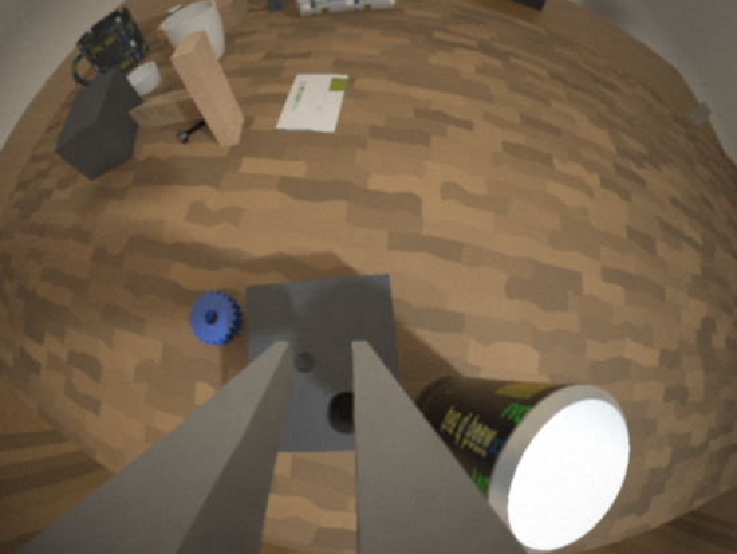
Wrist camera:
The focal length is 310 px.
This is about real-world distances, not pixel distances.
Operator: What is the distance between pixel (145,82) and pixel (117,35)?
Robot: ~13.4 cm
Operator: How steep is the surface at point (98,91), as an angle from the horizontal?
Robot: ~1°
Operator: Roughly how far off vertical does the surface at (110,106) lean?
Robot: ~1°
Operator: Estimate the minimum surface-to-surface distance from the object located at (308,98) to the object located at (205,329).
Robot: ~15.3 cm
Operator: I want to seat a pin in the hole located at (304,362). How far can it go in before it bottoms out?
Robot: ~0.4 cm
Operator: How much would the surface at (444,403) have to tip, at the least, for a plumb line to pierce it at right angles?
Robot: ~90°
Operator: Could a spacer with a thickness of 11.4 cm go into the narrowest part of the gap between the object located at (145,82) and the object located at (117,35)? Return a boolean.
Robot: false
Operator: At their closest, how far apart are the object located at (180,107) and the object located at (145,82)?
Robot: ~2.9 cm
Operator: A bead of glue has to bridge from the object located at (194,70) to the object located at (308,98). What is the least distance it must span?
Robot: ~3.5 cm
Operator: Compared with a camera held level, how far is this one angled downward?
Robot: ~74°
